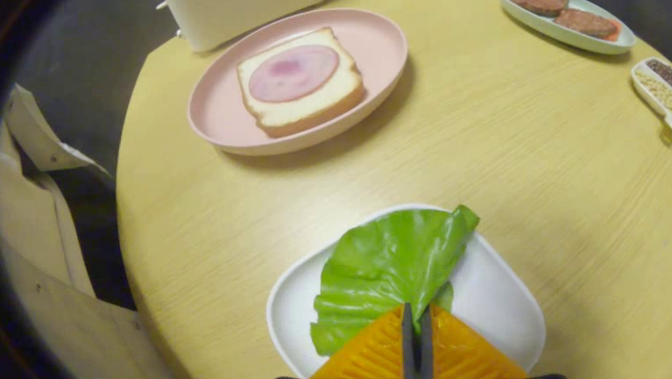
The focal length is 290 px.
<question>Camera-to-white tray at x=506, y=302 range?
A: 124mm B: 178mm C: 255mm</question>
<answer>A</answer>
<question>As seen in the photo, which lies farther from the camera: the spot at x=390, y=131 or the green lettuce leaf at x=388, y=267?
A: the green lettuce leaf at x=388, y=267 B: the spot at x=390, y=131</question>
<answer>B</answer>
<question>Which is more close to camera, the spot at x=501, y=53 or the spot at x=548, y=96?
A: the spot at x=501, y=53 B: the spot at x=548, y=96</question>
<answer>B</answer>
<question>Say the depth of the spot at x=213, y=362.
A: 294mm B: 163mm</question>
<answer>B</answer>
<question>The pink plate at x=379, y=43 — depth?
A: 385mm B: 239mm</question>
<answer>B</answer>
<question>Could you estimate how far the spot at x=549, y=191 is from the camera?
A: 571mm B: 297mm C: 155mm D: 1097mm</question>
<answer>C</answer>
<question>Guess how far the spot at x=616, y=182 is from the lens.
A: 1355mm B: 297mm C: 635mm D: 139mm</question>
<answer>D</answer>
